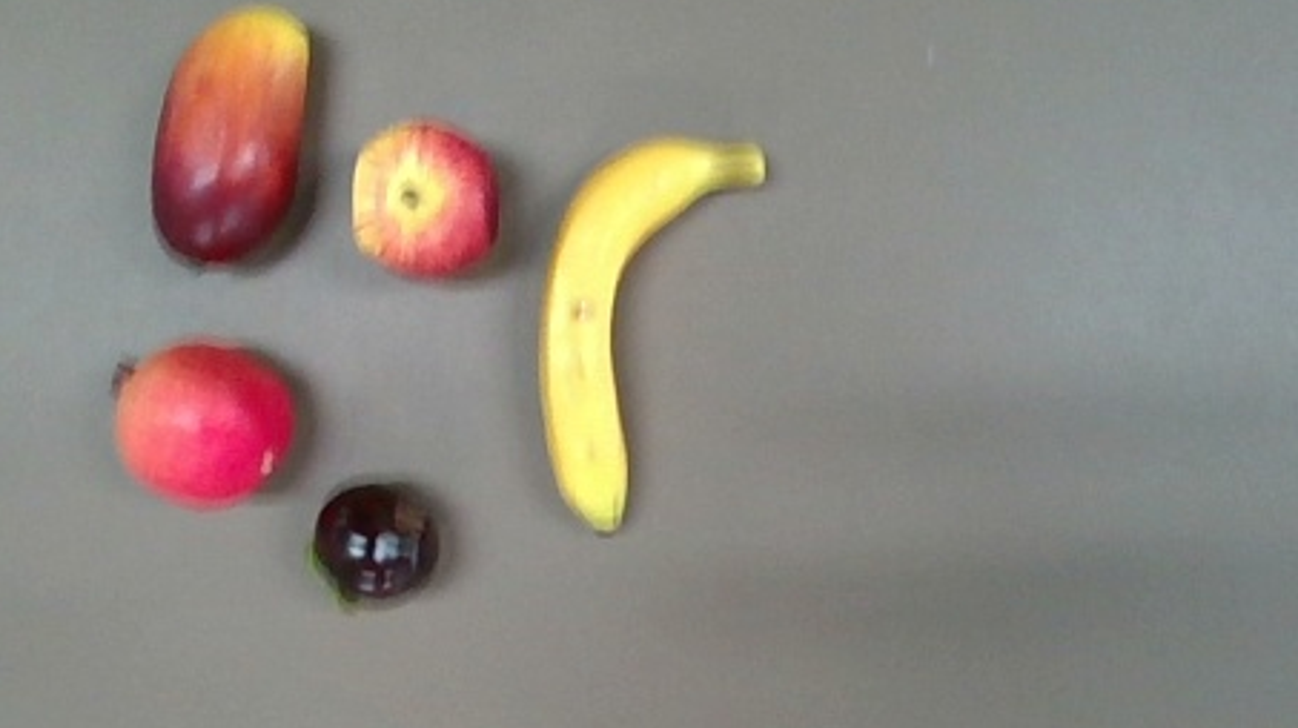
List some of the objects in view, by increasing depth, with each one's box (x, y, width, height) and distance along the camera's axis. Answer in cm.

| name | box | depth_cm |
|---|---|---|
| red apple | [352, 120, 147, 158] | 48.4 |
| red apple | [152, 9, 157, 258] | 49.5 |
| red apple | [115, 338, 180, 172] | 50.1 |
| yellow banana | [539, 138, 226, 395] | 50.6 |

